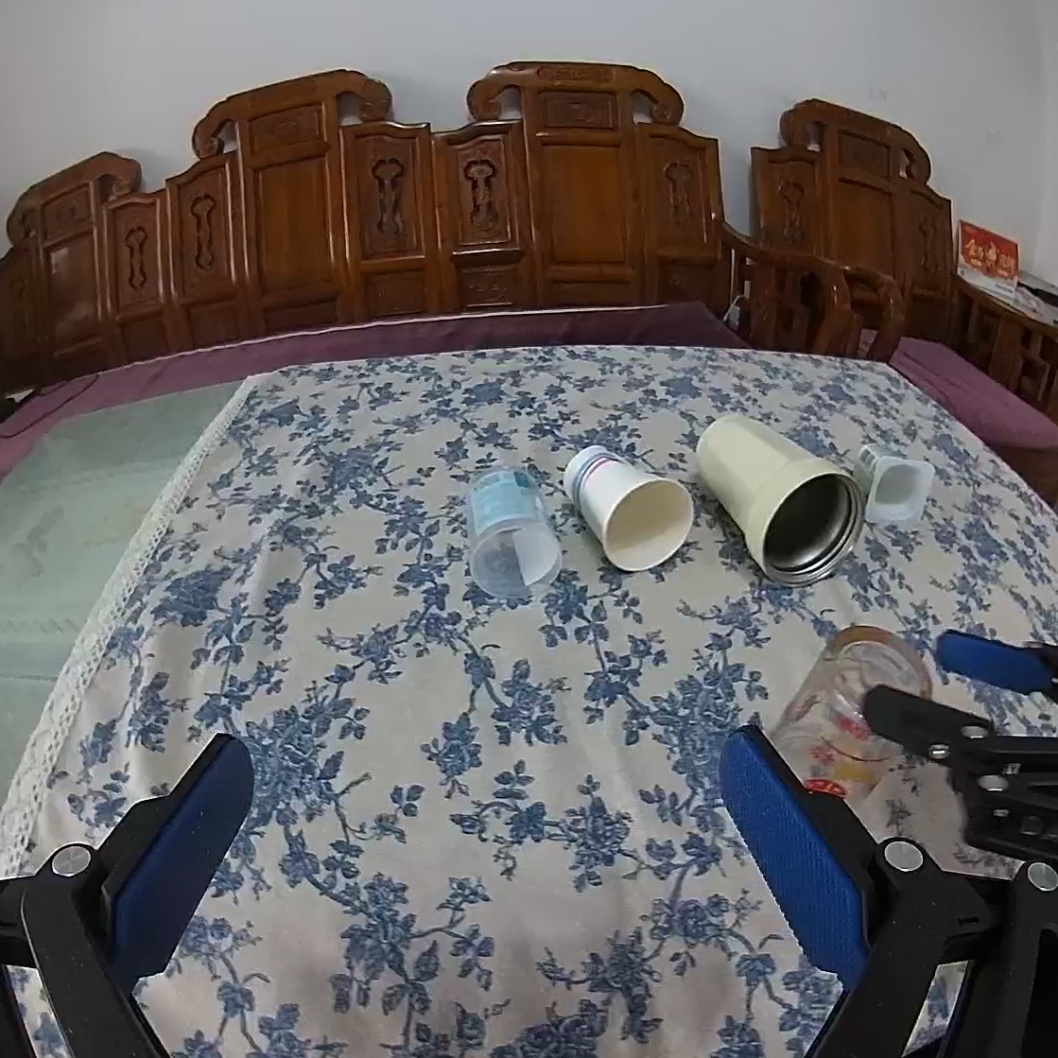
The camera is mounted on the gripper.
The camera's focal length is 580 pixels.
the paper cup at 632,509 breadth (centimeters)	6.1
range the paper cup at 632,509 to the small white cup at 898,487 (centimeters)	26.7
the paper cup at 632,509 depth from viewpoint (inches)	14.8
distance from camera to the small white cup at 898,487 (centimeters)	41.1
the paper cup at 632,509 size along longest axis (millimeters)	99
